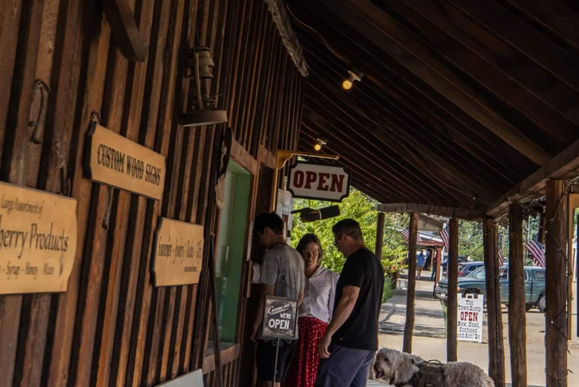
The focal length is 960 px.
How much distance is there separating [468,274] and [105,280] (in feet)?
137

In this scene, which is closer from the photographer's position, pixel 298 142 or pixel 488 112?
pixel 488 112

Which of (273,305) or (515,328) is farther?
(515,328)

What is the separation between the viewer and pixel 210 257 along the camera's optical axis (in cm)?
572

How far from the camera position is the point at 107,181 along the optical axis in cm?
363

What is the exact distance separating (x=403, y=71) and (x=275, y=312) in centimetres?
217

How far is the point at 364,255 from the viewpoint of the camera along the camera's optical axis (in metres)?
6.65

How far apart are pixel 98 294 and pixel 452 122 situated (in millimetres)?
4999

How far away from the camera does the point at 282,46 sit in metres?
8.76

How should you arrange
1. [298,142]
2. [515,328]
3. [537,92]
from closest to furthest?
[537,92] → [515,328] → [298,142]

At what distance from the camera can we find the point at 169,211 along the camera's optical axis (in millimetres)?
4823

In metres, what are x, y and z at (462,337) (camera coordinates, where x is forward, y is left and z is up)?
(16.34, -2.93, -2.41)

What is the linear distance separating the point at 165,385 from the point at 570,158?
307 cm

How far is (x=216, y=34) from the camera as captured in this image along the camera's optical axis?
5.64m

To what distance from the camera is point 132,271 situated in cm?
416

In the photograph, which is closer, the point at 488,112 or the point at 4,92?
the point at 4,92

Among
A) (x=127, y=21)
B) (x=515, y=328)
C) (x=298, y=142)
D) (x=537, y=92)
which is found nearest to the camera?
(x=127, y=21)

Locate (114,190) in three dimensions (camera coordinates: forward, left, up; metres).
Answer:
(3.82, 0.68, 0.02)

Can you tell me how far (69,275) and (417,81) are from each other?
15.1ft

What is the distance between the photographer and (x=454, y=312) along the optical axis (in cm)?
1559

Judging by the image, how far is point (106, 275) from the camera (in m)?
3.81

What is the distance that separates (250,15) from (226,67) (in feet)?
3.00

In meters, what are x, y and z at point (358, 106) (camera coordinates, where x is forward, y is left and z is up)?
(10.47, -0.76, 0.96)
